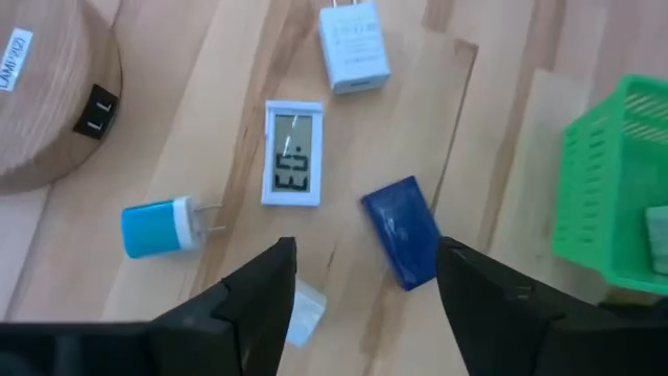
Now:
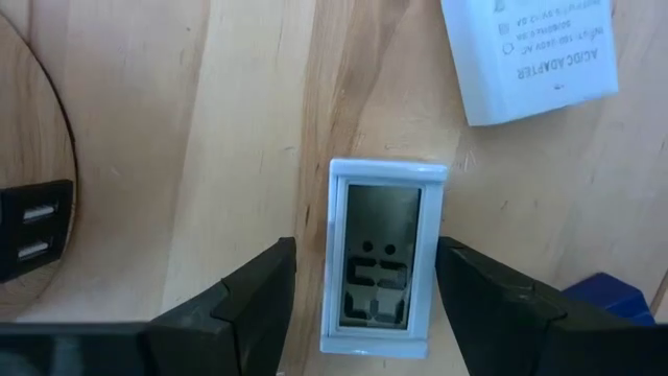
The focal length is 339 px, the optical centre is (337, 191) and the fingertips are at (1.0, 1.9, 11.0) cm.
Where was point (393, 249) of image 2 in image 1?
[299, 149]
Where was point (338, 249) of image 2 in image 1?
[270, 149]
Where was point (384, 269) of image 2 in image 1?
[296, 160]
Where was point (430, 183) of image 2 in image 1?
[316, 112]
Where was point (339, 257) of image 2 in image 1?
[271, 153]
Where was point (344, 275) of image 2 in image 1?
[274, 163]
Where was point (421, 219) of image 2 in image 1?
[313, 132]
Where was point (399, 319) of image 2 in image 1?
[305, 188]
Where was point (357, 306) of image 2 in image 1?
[282, 181]
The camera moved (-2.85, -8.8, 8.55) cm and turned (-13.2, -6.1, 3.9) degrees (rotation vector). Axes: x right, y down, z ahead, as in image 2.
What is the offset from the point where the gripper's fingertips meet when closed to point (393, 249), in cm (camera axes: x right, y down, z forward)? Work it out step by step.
Match in image 1: (299, 149)
Lens distortion: small
Corrected for the turn = (299, 149) rotated by (13.2, 6.1, -3.9) degrees = (329, 68)
Parallax in y = 68 - 249 = -181 px
Pixels from centre = 68 - 191 = -123 px
Depth = (focal length * move down - pixels from centre * move ahead) / parallax = (339 * (-8.8) - (-123) * 8.55) / (-181) = (-2983.2 - (-1051.65)) / (-181) = -1931.55 / (-181) = 10.7 cm
Right of the camera = (x - centre x) * depth / focal length = (393 - 337) * 10.7 / 339 = 1.8 cm
Down from the camera = (y - centre y) * depth / focal length = (249 - 191) * 10.7 / 339 = 1.8 cm
Offset = (right, down, depth) - fingertips = (1.8, 1.8, 10.7) - (1.0, 1.9, 11.0) = (0.8, -0.1, -0.3) cm
Is that point where the fingertips would close? yes
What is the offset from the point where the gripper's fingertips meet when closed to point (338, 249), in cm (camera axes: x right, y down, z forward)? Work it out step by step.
Match in image 1: (270, 149)
Lens distortion: small
Corrected for the turn = (270, 149) rotated by (13.2, 6.1, -3.9) degrees = (299, 71)
Parallax in y = 71 - 249 = -178 px
Pixels from centre = 71 - 191 = -120 px
Depth = (focal length * move down - pixels from centre * move ahead) / parallax = (339 * (-8.8) - (-120) * 8.55) / (-178) = (-2983.2 - (-1026)) / (-178) = -1957.2 / (-178) = 11.0 cm
Right of the camera = (x - centre x) * depth / focal length = (338 - 337) * 11.0 / 339 = 0.0 cm
Down from the camera = (y - centre y) * depth / focal length = (249 - 191) * 11.0 / 339 = 1.9 cm
Offset = (right, down, depth) - fingertips = (0.0, 1.9, 11.0) - (1.0, 1.9, 11.0) = (-1.0, 0.0, 0.0) cm
Is that point where the fingertips would close? yes
